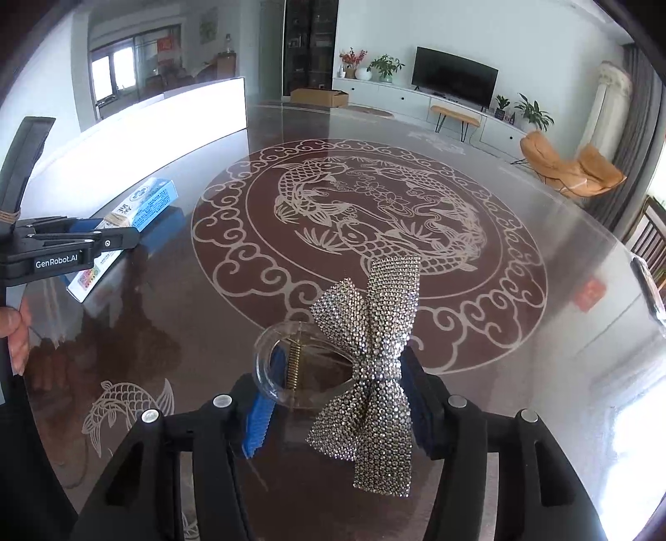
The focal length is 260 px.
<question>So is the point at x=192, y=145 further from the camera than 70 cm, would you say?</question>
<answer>No.</answer>
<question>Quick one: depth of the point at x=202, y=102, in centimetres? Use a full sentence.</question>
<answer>In camera coordinates, the point at x=202, y=102 has a depth of 27.0 cm.</answer>
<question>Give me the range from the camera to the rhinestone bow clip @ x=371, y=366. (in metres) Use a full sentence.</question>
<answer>Seen from the camera, the rhinestone bow clip @ x=371, y=366 lies at a depth of 0.094 m.</answer>
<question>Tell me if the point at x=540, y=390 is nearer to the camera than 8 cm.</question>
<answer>No.</answer>
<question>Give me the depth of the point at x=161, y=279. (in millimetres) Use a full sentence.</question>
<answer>In this image, the depth of the point at x=161, y=279 is roughly 153 mm.</answer>
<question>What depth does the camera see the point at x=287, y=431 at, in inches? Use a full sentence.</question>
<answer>The point at x=287, y=431 sits 4.1 in from the camera.</answer>
